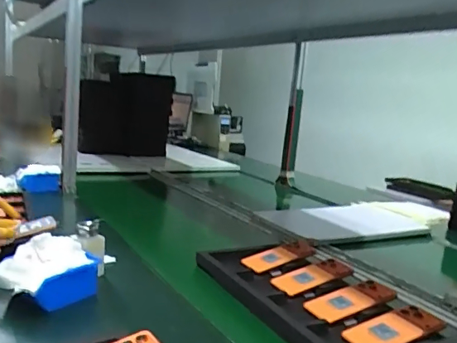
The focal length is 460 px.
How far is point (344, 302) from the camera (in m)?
0.836
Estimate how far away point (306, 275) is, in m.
0.932
